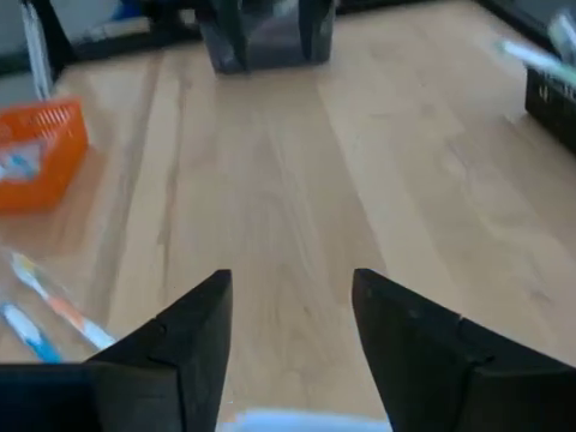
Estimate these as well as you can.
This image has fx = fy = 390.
[INFO] camera depth of the surface at (474, 58): 0.548 m
[INFO] camera range to the surface at (517, 304): 0.294 m
[INFO] range to the surface at (229, 63): 0.576 m
